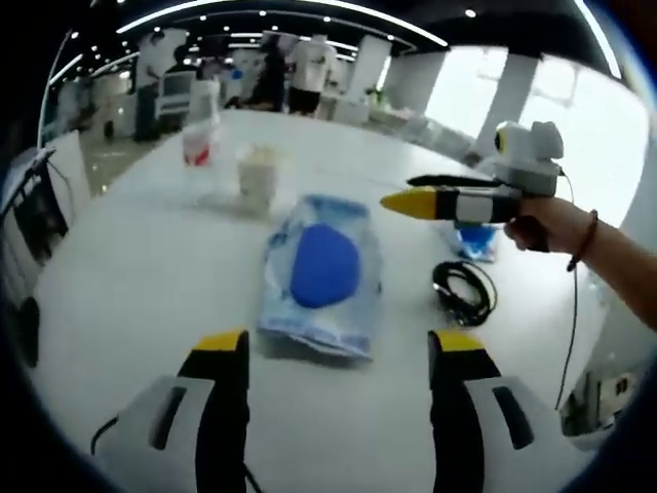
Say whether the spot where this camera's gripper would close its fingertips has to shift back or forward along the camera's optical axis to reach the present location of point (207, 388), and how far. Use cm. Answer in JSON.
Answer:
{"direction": "back", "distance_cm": 6.8}

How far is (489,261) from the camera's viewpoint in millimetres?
355

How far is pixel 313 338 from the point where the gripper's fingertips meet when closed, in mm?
46

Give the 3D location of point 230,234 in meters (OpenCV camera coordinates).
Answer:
(-0.131, -0.007, 0.245)

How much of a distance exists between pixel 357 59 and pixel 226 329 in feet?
18.70

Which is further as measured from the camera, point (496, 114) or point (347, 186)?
point (496, 114)

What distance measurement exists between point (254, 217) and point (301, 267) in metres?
0.11

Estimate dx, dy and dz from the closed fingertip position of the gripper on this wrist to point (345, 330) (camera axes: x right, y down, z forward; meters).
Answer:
(0.010, 0.032, 0.065)

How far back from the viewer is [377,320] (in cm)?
20.8

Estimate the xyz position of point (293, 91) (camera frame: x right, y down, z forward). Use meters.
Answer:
(-0.499, -1.682, 2.021)

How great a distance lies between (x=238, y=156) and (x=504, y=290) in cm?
47.4

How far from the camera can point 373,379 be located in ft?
0.53

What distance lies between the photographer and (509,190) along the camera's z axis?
156 mm

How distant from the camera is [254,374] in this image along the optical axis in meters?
0.14

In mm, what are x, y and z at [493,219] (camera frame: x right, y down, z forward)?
(152, -21, 173)

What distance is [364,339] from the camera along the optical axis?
0.18 meters

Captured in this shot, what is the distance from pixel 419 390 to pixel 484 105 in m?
3.66

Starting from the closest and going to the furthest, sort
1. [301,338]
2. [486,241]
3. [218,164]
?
[301,338] < [218,164] < [486,241]

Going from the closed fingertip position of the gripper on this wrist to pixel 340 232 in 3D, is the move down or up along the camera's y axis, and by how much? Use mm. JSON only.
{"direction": "up", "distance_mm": 60}

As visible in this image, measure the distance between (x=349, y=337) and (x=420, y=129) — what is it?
2701mm

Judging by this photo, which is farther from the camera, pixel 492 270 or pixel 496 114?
pixel 496 114

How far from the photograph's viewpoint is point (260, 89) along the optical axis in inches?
65.48

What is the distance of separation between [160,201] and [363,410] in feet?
1.22

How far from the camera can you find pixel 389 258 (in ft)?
0.94

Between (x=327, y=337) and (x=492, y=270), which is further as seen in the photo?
(x=492, y=270)

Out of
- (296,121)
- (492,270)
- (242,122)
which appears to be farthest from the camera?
(296,121)

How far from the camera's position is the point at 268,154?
273mm
